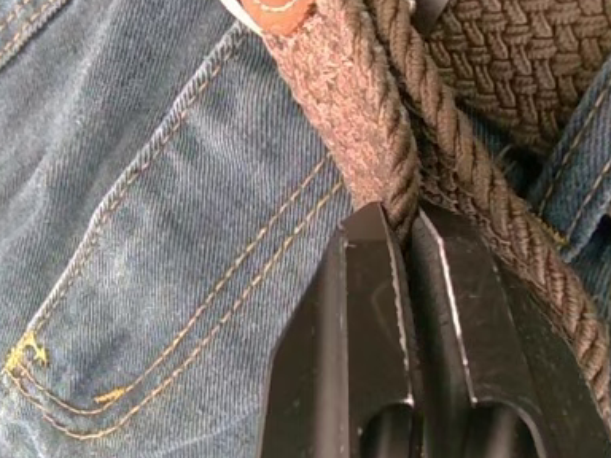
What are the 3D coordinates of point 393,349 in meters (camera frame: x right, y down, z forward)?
(0.009, 0.012, 0.064)

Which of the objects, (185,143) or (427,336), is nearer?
(427,336)

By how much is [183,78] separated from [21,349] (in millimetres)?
89

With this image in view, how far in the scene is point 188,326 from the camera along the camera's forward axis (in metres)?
0.148

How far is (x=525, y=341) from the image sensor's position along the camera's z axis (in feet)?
0.210

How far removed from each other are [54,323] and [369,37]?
0.124 meters

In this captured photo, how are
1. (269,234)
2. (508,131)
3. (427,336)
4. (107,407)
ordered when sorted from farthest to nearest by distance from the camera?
(107,407) > (269,234) > (508,131) > (427,336)

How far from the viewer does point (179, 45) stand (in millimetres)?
143

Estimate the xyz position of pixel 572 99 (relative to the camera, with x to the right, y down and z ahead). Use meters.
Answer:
(0.041, -0.020, 0.093)

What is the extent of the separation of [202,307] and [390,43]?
81mm

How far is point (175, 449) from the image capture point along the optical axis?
0.504ft

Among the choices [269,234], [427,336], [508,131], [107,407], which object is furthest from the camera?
[107,407]

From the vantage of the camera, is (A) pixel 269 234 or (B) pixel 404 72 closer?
(B) pixel 404 72

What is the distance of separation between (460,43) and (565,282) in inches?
1.59

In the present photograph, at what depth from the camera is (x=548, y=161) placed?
0.097m

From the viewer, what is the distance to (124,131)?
15.5 cm

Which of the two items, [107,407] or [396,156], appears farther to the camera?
[107,407]

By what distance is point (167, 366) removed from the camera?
0.152 m

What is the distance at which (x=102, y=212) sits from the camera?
0.159m

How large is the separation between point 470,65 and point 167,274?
0.282ft

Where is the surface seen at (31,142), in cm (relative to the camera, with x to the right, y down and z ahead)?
(-7.4, -2.4, 17.4)

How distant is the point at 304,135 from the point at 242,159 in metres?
0.016

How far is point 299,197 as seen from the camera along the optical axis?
13.2 cm
